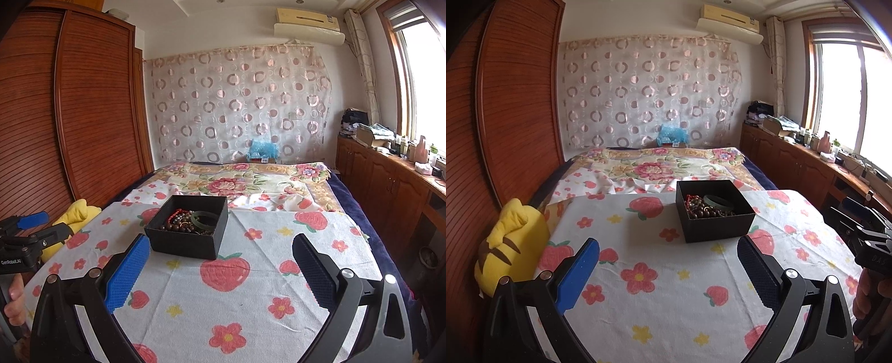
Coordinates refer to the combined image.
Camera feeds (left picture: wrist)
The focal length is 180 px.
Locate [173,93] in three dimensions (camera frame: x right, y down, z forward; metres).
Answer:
(-0.616, -1.130, 1.984)

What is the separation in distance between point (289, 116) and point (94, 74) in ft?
6.40

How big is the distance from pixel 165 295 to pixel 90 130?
1.04 metres

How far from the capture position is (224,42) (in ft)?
5.42

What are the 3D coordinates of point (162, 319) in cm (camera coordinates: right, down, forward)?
(-8.1, 18.3, 17.0)

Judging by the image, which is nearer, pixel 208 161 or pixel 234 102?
pixel 234 102

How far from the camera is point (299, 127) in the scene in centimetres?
188.6

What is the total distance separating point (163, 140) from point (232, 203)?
1.72 m

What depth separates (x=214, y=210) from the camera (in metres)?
0.37

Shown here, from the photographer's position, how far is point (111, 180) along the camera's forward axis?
1.02 meters

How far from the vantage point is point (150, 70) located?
189.6cm

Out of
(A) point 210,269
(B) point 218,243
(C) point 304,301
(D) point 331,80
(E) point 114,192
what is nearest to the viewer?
(C) point 304,301

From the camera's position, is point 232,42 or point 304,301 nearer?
point 304,301

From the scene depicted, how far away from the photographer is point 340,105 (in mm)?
1660

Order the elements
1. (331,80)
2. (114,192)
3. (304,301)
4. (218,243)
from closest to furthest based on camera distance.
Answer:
(304,301) < (218,243) < (114,192) < (331,80)

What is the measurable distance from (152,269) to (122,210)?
261 millimetres

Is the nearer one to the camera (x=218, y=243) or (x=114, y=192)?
(x=218, y=243)

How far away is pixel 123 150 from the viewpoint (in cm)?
114.4

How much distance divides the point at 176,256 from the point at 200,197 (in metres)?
0.14

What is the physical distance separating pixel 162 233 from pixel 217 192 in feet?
2.75

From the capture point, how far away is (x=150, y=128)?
2.21m

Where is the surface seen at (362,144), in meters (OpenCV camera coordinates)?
(1.356, -0.369, 1.288)

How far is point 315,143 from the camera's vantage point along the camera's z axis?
189.9 cm
